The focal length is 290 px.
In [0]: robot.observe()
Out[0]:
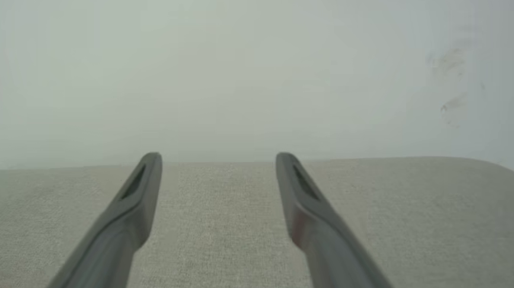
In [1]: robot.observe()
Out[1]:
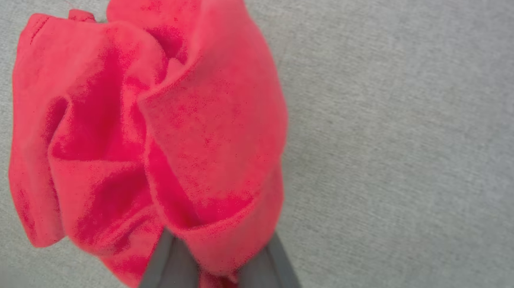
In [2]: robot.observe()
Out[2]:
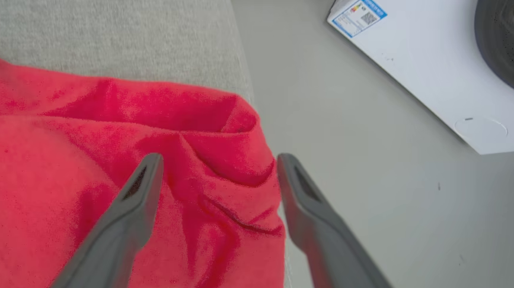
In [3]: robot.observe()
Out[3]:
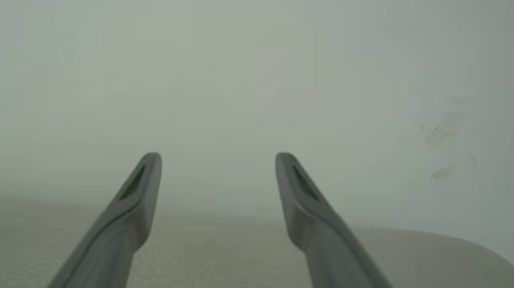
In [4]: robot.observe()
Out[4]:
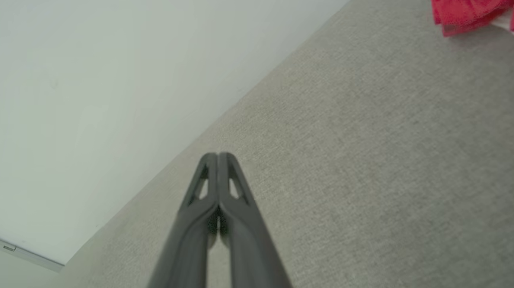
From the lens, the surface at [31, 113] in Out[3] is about 594 mm away.
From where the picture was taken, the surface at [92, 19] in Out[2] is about 189 mm away.
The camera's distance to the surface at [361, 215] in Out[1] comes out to 197 mm.
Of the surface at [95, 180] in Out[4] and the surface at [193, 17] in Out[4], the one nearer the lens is the surface at [193, 17] in Out[4].
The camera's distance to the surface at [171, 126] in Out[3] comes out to 592 mm.
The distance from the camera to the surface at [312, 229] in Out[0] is 82 mm.
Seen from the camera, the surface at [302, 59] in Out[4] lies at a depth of 382 mm.
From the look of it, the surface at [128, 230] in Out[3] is 71 mm from the camera.
